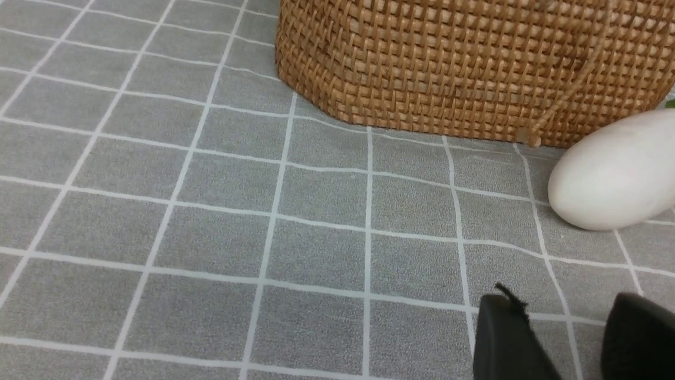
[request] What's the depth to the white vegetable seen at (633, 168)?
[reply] 0.274 metres.
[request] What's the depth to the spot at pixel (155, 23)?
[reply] 0.366 metres.
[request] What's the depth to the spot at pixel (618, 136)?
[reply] 0.286 metres.
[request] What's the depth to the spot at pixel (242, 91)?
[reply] 0.331 metres.
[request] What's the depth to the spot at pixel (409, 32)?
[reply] 0.287 metres.
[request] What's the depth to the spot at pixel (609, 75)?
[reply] 0.311 metres.
